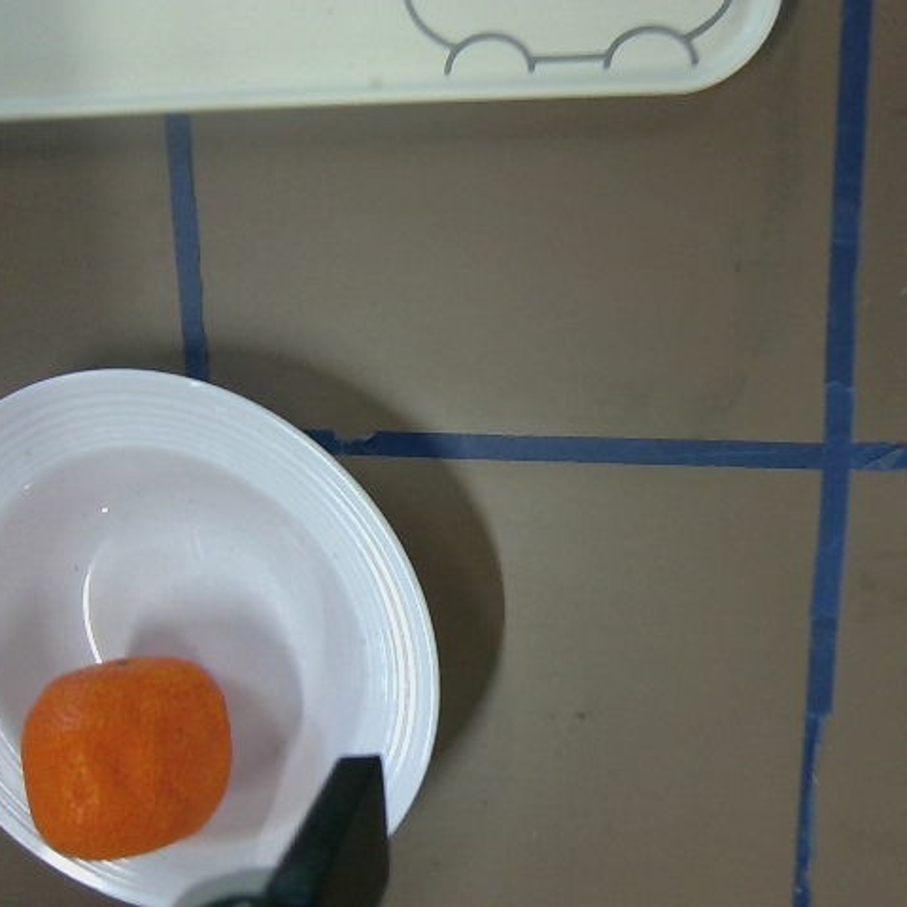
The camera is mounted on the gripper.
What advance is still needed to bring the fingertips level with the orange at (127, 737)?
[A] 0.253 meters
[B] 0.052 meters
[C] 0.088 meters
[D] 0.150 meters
D
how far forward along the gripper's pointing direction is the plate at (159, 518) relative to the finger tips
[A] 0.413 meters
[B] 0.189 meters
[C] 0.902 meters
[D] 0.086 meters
B
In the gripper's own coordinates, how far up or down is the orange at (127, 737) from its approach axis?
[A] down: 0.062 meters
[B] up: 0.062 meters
A
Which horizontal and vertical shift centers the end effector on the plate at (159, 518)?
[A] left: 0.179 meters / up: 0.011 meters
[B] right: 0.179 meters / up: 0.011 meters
A
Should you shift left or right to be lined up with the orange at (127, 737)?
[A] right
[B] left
B
